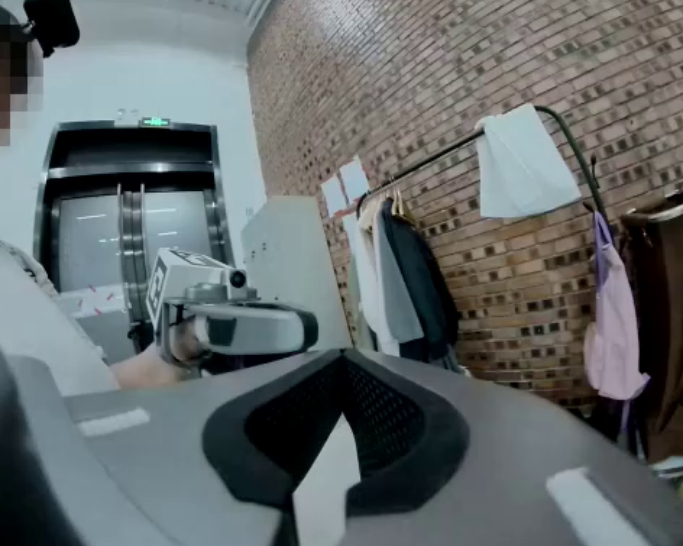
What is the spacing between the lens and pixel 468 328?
109.4 cm

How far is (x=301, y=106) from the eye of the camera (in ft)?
5.610

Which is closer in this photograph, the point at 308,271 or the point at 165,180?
the point at 308,271

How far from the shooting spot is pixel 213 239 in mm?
2254

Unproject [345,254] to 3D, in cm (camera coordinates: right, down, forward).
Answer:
(2.8, -14.5, 169.2)

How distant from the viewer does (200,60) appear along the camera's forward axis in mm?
2029

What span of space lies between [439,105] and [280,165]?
70.26 inches

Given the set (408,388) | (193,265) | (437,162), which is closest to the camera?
(408,388)

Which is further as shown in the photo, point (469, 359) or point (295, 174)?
point (295, 174)

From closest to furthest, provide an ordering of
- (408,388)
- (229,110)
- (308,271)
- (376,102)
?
(408,388) < (376,102) < (308,271) < (229,110)

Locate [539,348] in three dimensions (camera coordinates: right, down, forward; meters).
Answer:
(0.939, 0.392, 0.826)

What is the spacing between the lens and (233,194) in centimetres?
230.4

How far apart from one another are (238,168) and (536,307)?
119.64 inches

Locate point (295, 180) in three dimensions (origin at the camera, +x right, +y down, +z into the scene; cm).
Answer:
(-45.4, -90.2, 200.2)

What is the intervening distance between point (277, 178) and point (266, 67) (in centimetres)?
165.5

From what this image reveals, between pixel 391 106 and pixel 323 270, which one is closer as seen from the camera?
pixel 391 106

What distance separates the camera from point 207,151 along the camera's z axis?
218.2 centimetres

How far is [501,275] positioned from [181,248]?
8.954 feet

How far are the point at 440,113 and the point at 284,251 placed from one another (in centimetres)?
135.1

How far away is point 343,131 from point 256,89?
7.067 feet

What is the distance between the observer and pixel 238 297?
224 millimetres

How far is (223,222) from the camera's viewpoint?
2213mm

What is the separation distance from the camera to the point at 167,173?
185.8 cm
